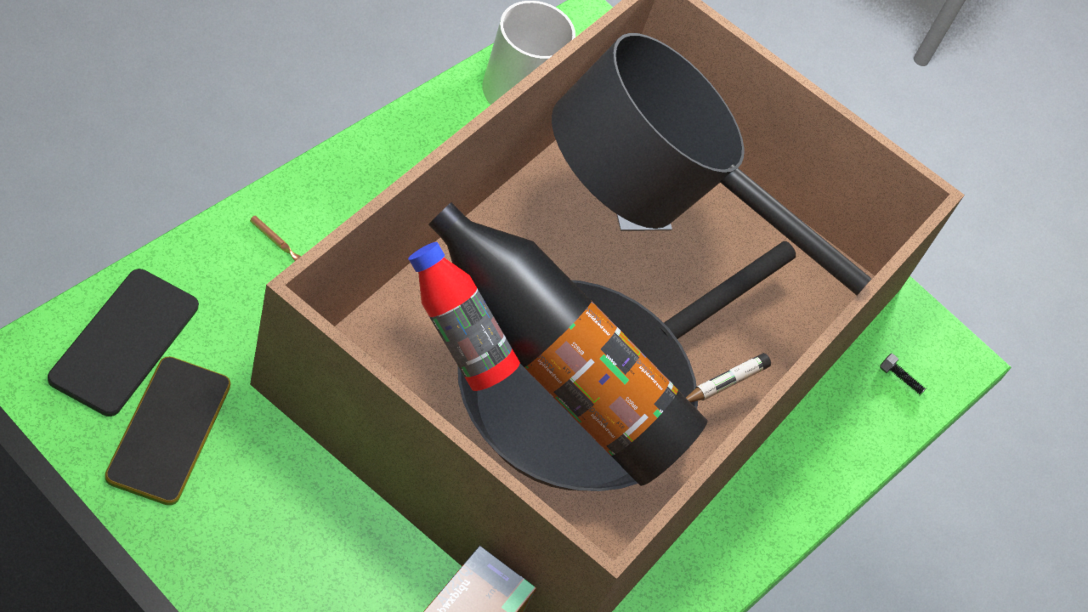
**Please estimate how far the mug located at x=530, y=36 lies from the bottle located at x=575, y=348. In metres, please. Just the number.**
0.49

**Please estimate how far the pot located at x=650, y=162 lies from pixel x=575, y=431. In metres, please. Just the number.**
0.28

**Please estimate how far pixel x=838, y=172 lies from pixel x=439, y=507. In metres, please. Just the number.**
0.59

**Please estimate how far pixel x=11, y=345 lies from pixel x=193, y=543. In metres, please. Just the number.**
0.26

**Please estimate how far pixel x=622, y=526 lies from pixel x=1051, y=84. In metres, please. Just the number.**
1.79

**Depth reading at the pot located at x=650, y=162 in metres? Just the number.**
1.66

